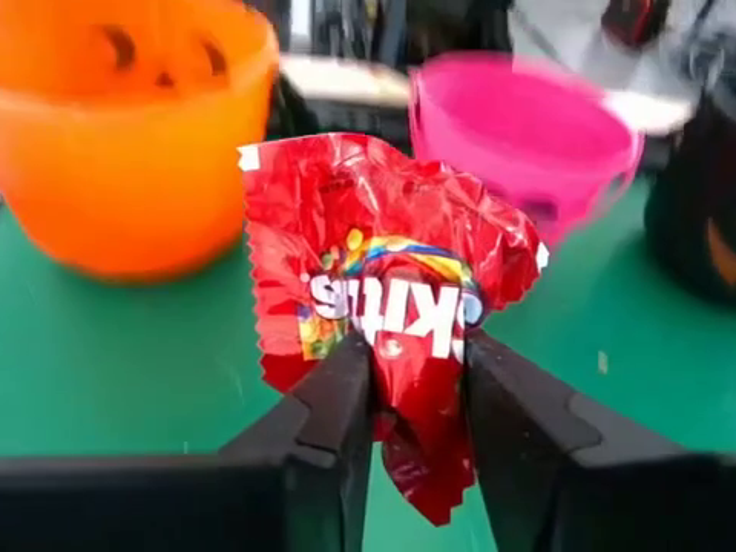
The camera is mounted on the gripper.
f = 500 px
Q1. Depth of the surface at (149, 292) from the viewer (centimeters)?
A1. approx. 31.8 centimeters

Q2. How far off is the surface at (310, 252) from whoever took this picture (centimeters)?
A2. approx. 11.8 centimeters

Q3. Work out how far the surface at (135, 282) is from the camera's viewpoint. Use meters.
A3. approx. 0.321 meters

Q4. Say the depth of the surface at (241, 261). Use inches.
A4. approx. 13.8 inches

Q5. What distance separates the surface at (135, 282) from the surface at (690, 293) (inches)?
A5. approx. 16.6 inches

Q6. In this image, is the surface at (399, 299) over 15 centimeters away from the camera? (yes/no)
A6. no

